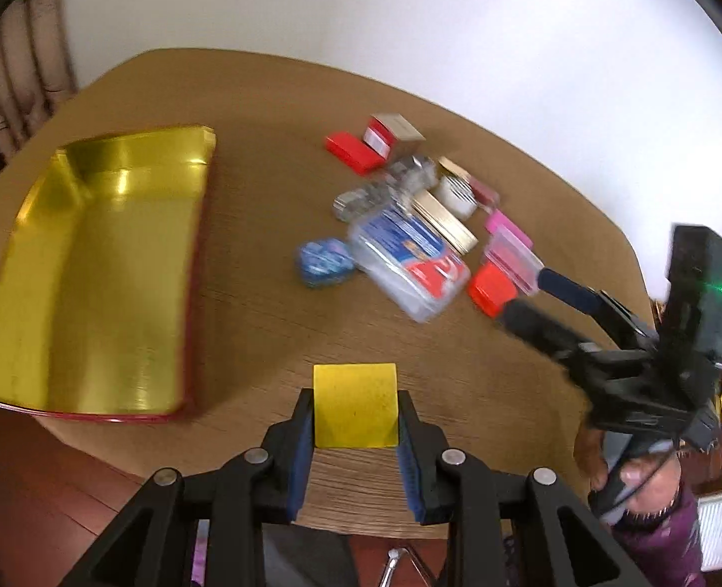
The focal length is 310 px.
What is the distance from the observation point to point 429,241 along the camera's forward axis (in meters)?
0.241

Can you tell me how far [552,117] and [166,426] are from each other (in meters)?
0.691

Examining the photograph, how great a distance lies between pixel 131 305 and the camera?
18.4 cm

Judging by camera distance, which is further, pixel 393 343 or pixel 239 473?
pixel 393 343

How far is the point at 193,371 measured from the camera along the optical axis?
18.2cm

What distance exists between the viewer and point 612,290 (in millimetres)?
395

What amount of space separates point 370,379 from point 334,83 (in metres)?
0.466

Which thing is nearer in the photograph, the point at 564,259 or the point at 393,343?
the point at 393,343

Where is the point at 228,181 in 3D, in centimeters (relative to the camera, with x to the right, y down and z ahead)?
(-12.4, -10.7, 25.8)

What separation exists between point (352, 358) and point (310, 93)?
369 millimetres

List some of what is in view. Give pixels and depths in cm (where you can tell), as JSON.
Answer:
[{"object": "flat yellow block", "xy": [355, 420], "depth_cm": 9.6}, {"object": "chair", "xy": [4, 85]}, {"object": "red box", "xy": [352, 152], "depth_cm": 30.3}, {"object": "round wooden table", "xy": [269, 330], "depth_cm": 21.1}, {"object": "clear pink box", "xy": [509, 255]}, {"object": "orange-red case", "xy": [489, 282], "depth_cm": 27.1}]

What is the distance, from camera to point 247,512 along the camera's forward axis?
0.049 metres

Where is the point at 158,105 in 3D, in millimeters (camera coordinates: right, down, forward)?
(-266, -257, 285)

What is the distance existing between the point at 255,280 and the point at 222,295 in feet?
0.091

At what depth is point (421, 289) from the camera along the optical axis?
0.221 meters

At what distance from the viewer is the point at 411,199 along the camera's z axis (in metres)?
0.283

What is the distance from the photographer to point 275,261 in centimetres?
23.6
